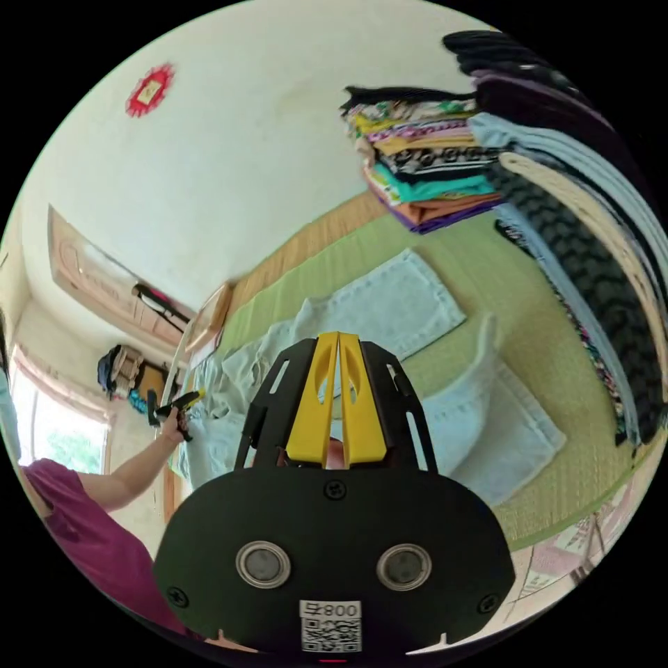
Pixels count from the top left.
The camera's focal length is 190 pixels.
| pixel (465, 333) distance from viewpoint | 26.0 cm |
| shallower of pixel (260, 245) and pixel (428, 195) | Pixel (428, 195) |
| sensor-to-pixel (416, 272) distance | 36.3 cm |
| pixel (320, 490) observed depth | 4.4 cm |
